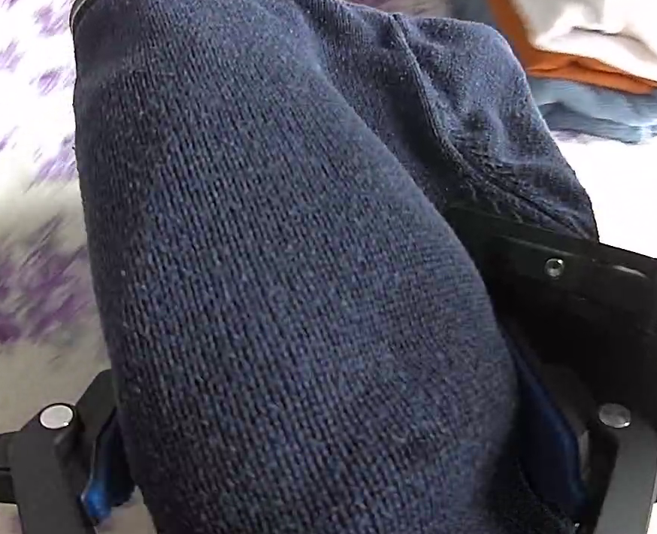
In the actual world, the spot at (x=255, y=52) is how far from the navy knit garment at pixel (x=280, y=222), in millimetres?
42 millimetres
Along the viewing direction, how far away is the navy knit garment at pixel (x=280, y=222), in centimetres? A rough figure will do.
8 centimetres
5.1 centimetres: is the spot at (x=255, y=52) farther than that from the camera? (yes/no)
Yes
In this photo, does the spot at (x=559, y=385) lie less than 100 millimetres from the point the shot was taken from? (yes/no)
Yes
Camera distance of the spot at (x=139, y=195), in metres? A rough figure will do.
0.08 metres
